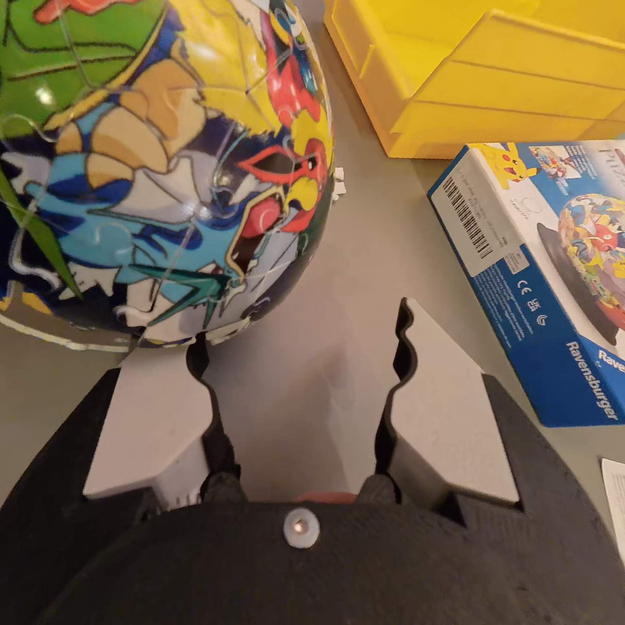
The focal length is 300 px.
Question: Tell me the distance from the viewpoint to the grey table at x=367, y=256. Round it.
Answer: about 21 centimetres

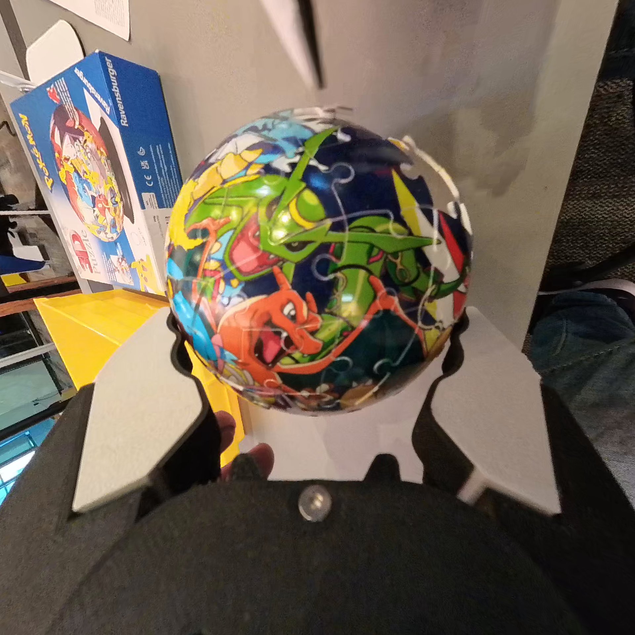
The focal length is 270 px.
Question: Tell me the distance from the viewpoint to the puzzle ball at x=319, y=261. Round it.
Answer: about 7 centimetres

